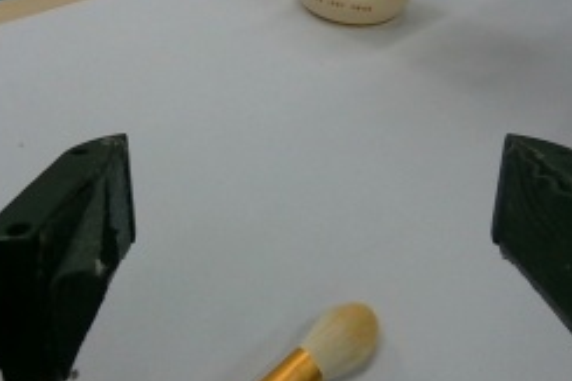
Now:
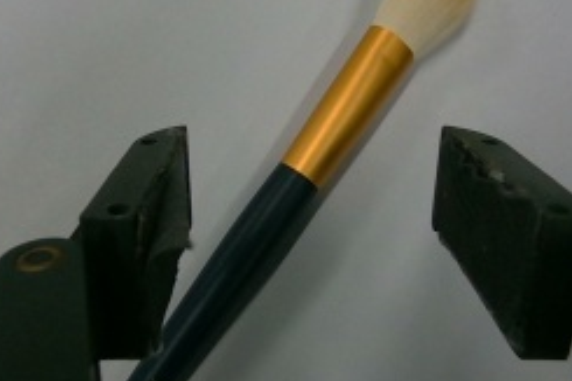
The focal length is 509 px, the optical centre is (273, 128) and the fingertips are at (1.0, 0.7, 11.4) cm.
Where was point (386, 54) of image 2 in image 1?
[302, 371]
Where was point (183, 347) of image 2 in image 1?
out of view
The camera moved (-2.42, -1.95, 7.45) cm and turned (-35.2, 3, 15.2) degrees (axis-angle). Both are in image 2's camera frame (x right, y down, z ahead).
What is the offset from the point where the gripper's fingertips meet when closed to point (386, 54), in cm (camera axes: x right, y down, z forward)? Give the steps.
In image 1: (302, 371)
Lens distortion: small
Without the rotation = (302, 371) rotated by (35.2, -3, -15.2) degrees = (291, 33)
Shift in x = 291 - 386 = -95 px
Pixels from centre = 291 - 273 = 18 px
Depth = (focal length * move right - pixels from centre * move ahead) / shift = (509 * (-2.42) - 18 * 7.45) / (-95) = (-1231.78 - 134.1) / (-95) = -1365.88 / (-95) = 14.4 cm
Right of the camera = (x - centre x) * depth / focal length = (386 - 273) * 14.4 / 509 = 3.2 cm
Down from the camera = (y - centre y) * depth / focal length = (54 - 128) * 14.4 / 509 = -2.1 cm
Offset = (right, down, depth) - fingertips = (3.2, -2.1, 14.4) - (1.0, 0.7, 11.4) = (2.2, -2.8, 3.0) cm
Between the fingers? no
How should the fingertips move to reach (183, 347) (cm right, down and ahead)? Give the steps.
In image 1: out of view, so can't triangulate
Depth ~ 12.7 cm
Right of the camera = (x - centre x) * depth / focal length = (183 - 273) * 12.7 / 509 = -2.2 cm
Down from the camera = (y - centre y) * depth / focal length = (347 - 128) * 12.7 / 509 = 5.5 cm
Offset = (right, down, depth) - fingertips = (-2.2, 5.5, 12.7) - (1.0, 0.7, 11.4) = (-3.2, 4.8, 1.3) cm
Between the fingers? no
